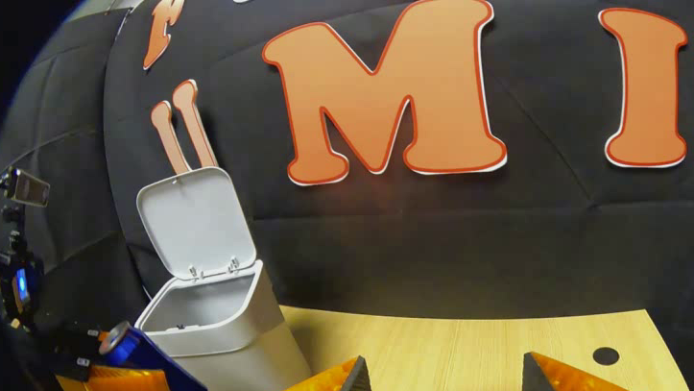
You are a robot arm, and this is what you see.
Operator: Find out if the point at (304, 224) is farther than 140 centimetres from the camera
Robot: No.
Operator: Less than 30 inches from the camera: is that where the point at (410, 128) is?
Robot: Yes.
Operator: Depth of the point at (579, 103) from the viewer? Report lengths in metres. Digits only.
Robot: 0.39
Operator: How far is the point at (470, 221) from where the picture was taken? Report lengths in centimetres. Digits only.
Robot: 57
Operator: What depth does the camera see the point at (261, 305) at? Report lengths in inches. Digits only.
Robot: 19
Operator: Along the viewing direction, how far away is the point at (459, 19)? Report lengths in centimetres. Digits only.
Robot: 42
